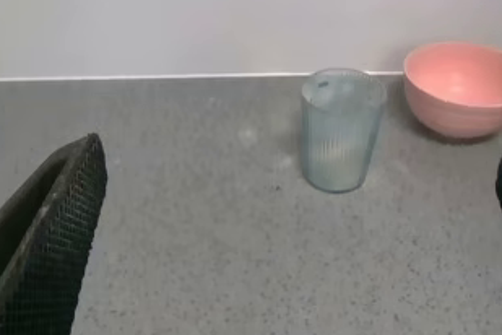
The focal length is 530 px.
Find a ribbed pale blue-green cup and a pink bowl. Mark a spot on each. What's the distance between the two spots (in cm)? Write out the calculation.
Ribbed pale blue-green cup: at (341, 93), depth ≈ 55.3 cm
Pink bowl: at (468, 82), depth ≈ 66.0 cm
Difference in the image plane ≈ 18.1 cm
Depth difference = 66.0 - 55.3 = 10.7 cm
Distance = sqrt(difference in the image plane^2 + depth difference^2) = sqrt(18.1^2 + 10.7^2) = 21.0 cm
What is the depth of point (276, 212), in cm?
54.6
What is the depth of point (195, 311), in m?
0.456
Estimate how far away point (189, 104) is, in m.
0.699
